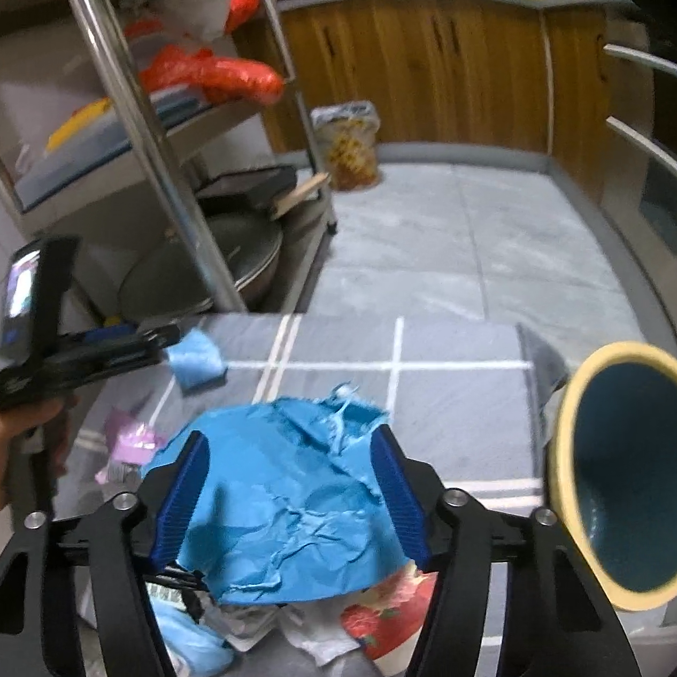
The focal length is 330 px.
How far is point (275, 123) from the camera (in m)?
1.153
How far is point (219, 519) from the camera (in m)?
0.125
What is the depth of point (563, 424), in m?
0.187
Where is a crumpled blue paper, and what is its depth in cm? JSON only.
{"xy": [291, 498], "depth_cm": 13.7}
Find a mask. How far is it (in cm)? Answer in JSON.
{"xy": [195, 364], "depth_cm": 33.1}
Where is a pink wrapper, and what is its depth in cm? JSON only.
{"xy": [128, 444], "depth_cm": 20.4}
